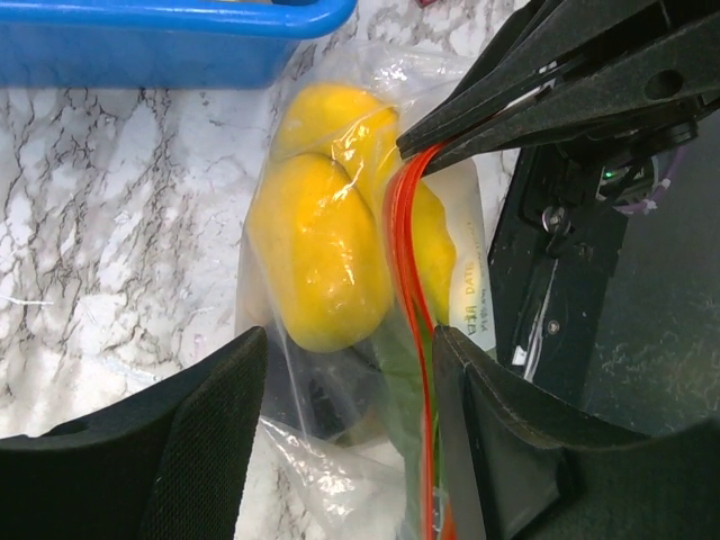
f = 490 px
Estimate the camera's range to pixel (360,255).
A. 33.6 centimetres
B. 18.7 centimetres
B. 18.7 centimetres

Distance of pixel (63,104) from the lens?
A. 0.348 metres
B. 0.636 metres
A. 0.348 metres

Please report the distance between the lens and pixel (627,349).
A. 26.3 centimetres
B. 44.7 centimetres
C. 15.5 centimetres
B. 44.7 centimetres

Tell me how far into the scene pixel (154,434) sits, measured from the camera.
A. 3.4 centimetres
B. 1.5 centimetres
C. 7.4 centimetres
C. 7.4 centimetres

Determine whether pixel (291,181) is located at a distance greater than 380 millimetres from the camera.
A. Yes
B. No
B. No

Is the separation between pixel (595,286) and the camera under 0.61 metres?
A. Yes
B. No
A. Yes

